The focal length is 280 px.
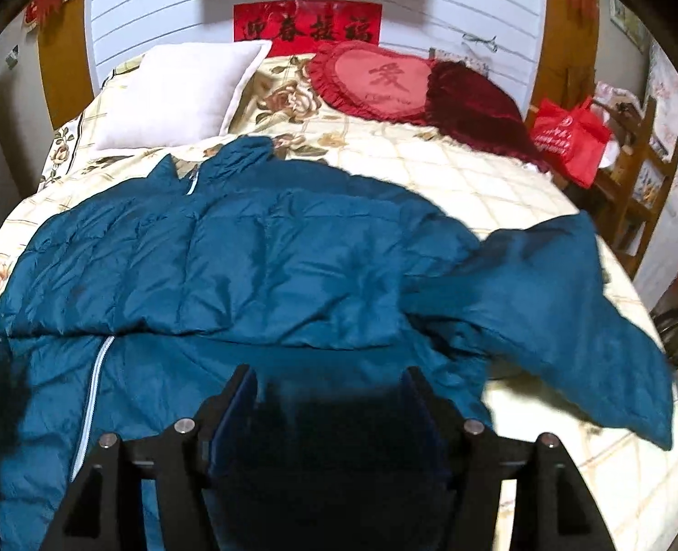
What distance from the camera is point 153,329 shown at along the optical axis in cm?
15.9

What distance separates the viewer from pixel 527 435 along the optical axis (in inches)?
5.75

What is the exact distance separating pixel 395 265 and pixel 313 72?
84.4 centimetres

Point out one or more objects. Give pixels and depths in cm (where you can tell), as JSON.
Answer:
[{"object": "dark red cushion", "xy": [476, 110], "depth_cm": 74.0}, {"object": "wooden chair", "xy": [635, 178]}, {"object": "red bag", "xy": [567, 137]}, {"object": "white zipper", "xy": [97, 361], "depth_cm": 14.2}, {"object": "red heart cushion", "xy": [385, 87], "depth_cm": 71.0}, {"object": "teal puffer jacket", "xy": [271, 269], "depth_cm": 19.3}]

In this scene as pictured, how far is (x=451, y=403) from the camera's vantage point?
3.32 inches

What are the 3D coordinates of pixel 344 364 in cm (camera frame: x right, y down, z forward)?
(0.3, 5.3, 16.0)

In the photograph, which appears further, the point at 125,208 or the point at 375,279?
the point at 125,208

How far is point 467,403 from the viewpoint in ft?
0.458

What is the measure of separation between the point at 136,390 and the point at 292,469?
4.41 inches

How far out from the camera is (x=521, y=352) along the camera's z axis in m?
0.129

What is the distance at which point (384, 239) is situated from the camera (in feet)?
0.698

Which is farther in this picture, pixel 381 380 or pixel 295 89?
pixel 295 89

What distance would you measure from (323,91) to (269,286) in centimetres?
81.5

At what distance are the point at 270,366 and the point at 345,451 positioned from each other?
67 mm

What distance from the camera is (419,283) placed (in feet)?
0.609

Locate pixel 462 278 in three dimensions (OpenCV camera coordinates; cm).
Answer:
(7.7, 0.1, 16.2)

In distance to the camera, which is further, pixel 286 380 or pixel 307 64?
pixel 307 64

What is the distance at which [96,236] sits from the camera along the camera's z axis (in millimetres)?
203
